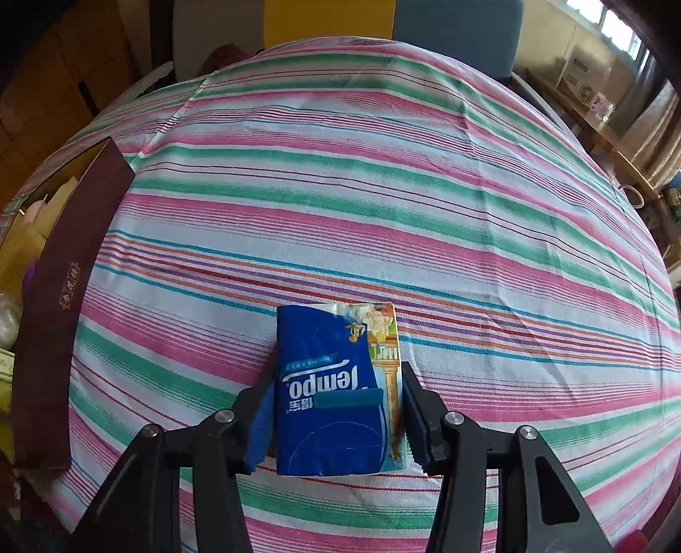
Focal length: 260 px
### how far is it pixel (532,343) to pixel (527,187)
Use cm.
15.8 cm

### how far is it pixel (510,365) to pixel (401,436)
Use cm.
8.8 cm

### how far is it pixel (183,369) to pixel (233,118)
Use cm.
24.4 cm

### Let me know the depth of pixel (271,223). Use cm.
15.9 cm

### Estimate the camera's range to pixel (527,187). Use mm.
189 mm

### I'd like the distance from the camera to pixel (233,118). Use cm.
21.0 cm

